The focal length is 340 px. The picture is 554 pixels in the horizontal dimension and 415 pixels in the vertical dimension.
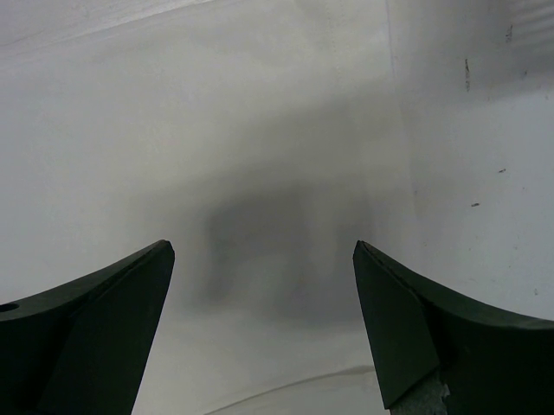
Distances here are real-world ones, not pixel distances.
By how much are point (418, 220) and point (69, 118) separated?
0.618ft

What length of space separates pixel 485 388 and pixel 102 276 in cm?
9.9

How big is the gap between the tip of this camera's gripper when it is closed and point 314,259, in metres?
0.052

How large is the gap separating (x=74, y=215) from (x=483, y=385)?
0.626ft

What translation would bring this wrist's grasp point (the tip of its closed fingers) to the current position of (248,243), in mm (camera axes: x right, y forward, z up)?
(-10, 38, 0)

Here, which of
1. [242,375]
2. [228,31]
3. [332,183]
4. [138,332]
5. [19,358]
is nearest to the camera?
[19,358]

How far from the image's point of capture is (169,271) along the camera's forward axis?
146 mm

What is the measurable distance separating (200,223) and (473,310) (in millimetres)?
138

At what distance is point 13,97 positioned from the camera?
0.161 meters

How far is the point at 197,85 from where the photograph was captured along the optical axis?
16.2cm

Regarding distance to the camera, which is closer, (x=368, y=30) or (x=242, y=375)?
(x=368, y=30)

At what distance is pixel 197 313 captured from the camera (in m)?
0.200

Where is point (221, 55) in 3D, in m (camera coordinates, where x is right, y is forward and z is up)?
(-0.026, 0.158, 0.074)

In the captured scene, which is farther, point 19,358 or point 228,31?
point 228,31

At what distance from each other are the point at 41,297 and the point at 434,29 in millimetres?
186

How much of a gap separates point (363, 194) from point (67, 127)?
0.154 meters

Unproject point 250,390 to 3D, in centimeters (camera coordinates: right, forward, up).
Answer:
(-1.7, 22.0, -11.6)

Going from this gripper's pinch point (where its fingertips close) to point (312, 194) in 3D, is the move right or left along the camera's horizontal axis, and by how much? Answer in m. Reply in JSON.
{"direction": "right", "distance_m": 0.025}

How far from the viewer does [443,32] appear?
0.158m

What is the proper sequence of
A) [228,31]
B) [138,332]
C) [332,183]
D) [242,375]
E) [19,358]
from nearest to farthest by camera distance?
[19,358] → [138,332] → [228,31] → [332,183] → [242,375]

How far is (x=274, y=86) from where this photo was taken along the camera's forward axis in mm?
163

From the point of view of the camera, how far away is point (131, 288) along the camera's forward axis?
108mm

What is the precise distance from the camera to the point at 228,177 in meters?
0.176

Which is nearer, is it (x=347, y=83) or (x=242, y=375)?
(x=347, y=83)

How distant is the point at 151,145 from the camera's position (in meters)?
0.170

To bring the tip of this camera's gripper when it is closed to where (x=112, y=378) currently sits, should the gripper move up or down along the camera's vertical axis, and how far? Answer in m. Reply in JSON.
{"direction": "down", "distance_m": 0.031}

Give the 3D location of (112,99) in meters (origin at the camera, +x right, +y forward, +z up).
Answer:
(-0.079, 0.162, 0.055)
